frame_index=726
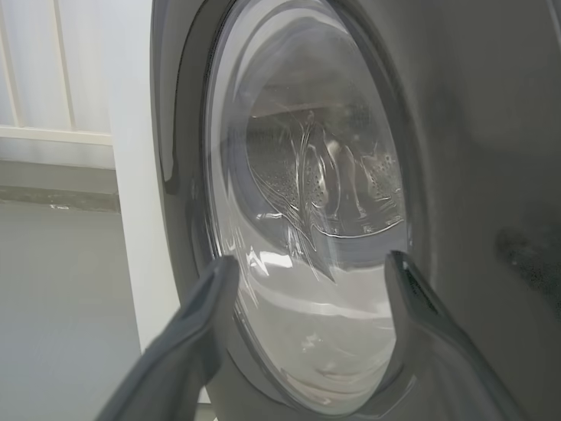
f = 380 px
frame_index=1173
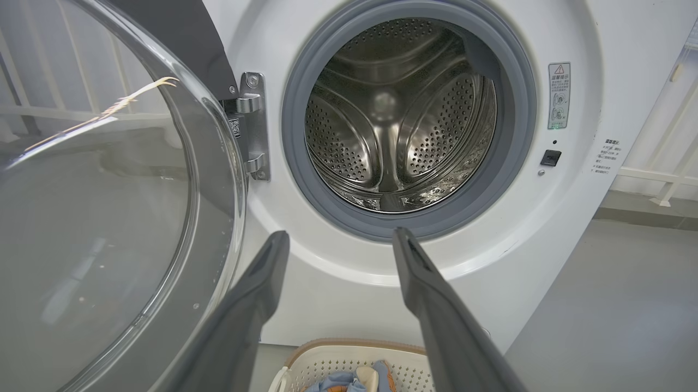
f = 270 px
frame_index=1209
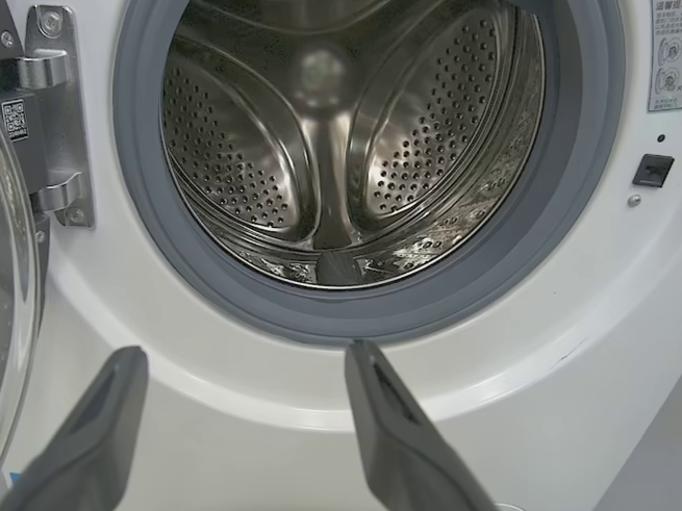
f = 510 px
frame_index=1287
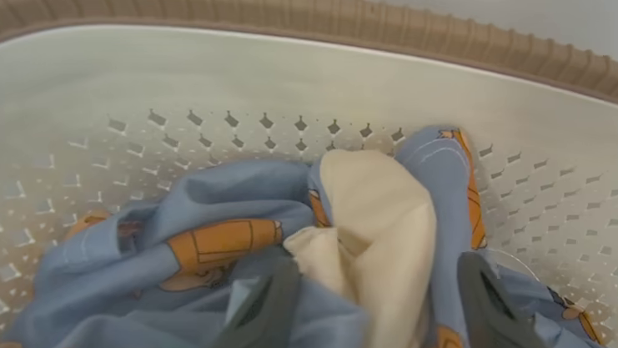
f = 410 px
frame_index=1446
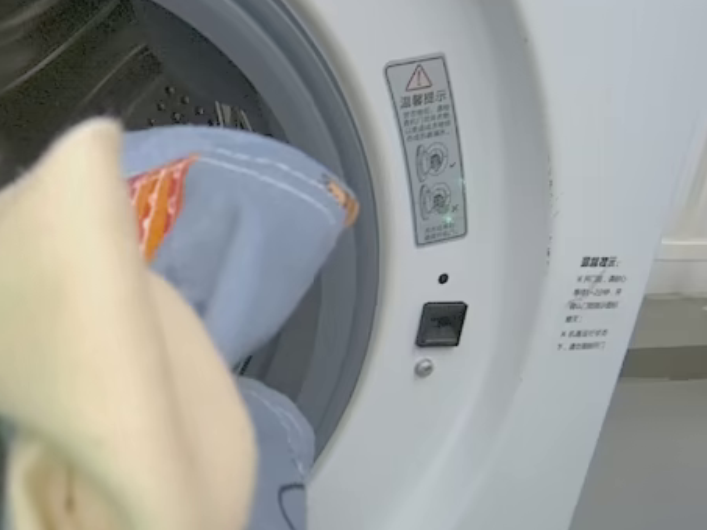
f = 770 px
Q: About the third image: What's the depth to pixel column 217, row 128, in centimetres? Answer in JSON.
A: {"result_cm": 59.7}
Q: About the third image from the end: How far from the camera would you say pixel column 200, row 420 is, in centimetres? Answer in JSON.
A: {"result_cm": 41.1}
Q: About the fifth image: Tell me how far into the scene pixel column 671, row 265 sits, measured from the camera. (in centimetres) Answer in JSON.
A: {"result_cm": 155.5}
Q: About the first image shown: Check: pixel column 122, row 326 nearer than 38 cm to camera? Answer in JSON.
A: {"result": false}
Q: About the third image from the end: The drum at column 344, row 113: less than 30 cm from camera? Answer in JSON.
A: {"result": false}
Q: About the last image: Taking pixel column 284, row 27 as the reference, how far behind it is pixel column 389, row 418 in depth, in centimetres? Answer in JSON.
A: {"result_cm": 10.3}
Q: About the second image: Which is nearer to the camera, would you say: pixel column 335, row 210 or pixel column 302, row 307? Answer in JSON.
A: {"result": "pixel column 335, row 210"}
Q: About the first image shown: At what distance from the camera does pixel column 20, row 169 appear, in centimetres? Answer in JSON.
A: {"result_cm": 141.4}
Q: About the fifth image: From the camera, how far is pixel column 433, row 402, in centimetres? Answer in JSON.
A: {"result_cm": 38.3}
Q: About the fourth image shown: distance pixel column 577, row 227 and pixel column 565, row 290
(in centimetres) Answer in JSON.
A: {"result_cm": 4.5}
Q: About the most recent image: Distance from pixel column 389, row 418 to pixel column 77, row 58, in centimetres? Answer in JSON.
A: {"result_cm": 32.6}
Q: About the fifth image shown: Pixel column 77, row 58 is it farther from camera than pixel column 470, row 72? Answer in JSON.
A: {"result": true}
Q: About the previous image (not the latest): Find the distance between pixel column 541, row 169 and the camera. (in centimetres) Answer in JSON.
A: {"result_cm": 13.2}
